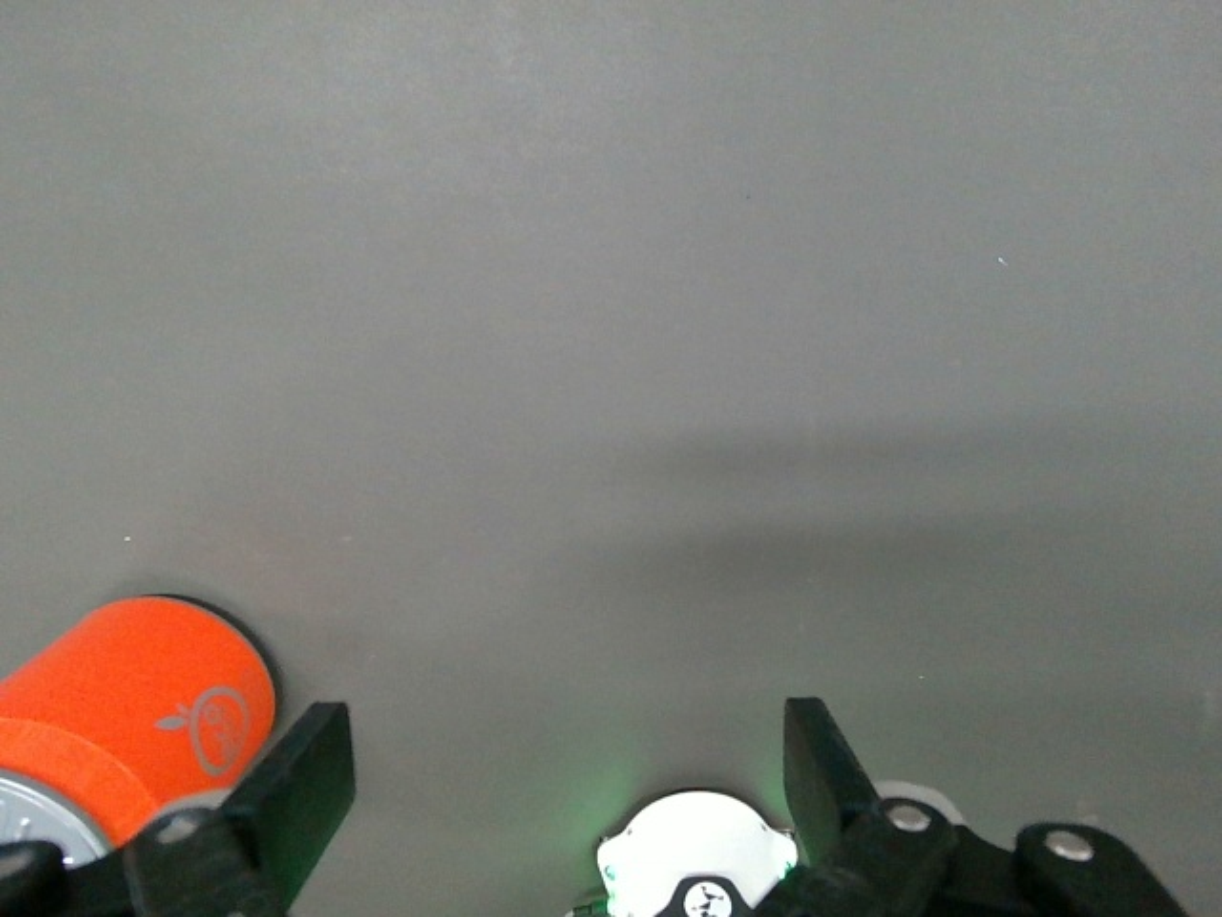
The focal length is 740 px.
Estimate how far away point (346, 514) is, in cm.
60.0
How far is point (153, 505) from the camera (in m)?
0.599
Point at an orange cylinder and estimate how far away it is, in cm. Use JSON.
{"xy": [142, 711], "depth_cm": 51.0}
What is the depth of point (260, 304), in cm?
54.9
